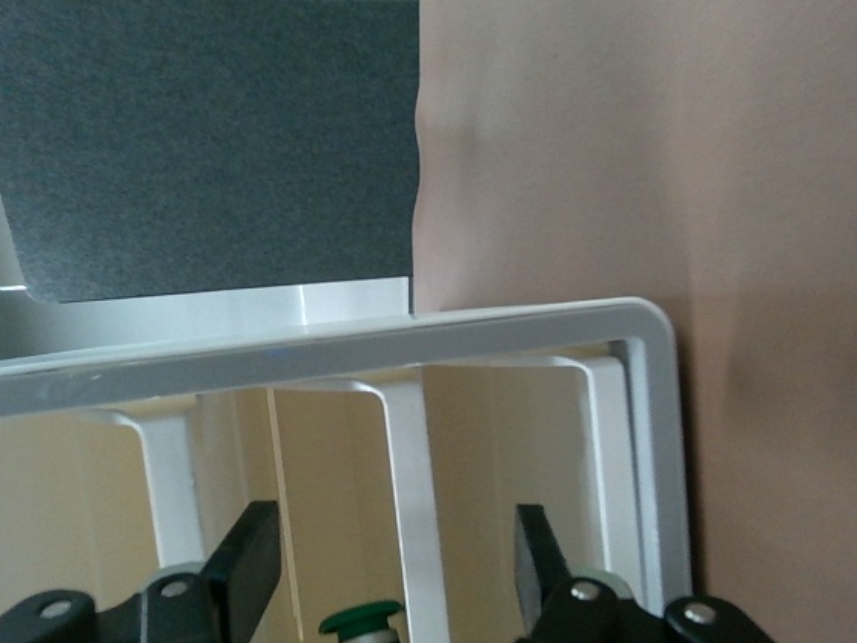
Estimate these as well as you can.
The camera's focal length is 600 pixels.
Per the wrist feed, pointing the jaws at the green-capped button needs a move down.
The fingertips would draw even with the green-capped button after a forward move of 2.2 inches.
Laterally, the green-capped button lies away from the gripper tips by 0.6 inches to the left.
